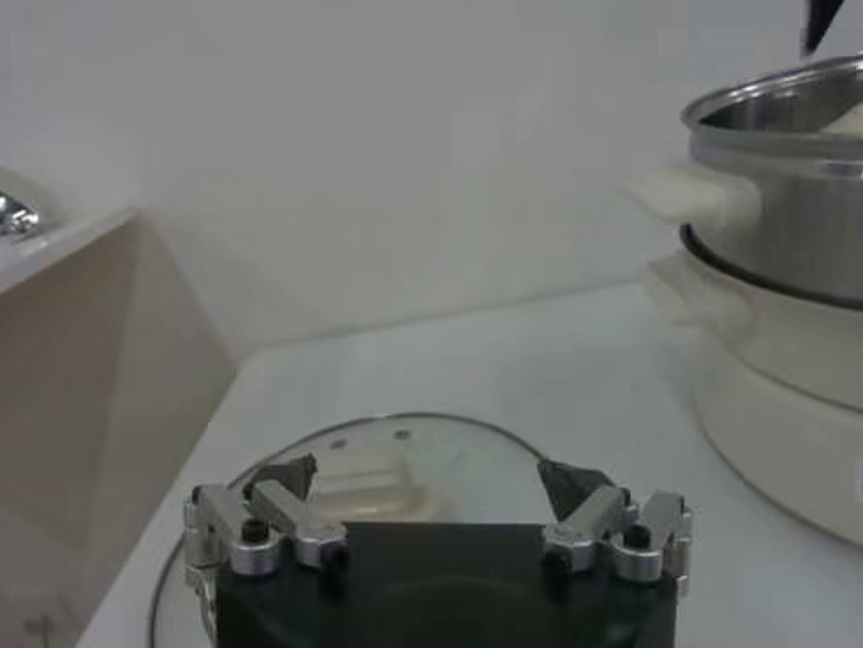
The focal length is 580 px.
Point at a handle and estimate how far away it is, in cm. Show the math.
Pixel: (693, 194)
Endpoints: (627, 190), (759, 197)
Size in pixels = sqrt((759 - 627)^2 + (197 - 190)^2) = 132 px
Physical size ≈ 6.8 cm
Depth = focal length * physical size / size in pixels = 580 * 6.8 / 132 = 29.9 cm
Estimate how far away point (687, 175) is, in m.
0.301
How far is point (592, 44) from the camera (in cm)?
55.1
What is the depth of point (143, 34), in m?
0.564
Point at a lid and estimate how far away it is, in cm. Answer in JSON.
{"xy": [391, 460], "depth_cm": 38.2}
